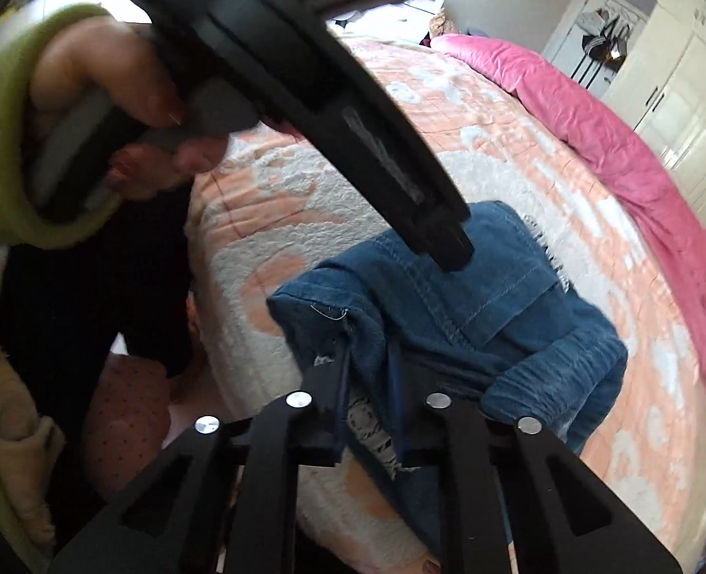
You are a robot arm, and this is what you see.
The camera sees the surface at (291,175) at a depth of 214 mm.
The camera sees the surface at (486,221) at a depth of 169 mm.
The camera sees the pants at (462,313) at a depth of 130 mm.
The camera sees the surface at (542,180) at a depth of 359 mm.
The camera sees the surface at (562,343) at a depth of 120 mm.
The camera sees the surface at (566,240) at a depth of 290 mm.
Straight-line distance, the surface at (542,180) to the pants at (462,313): 369 mm.
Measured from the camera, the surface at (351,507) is 127 mm away.
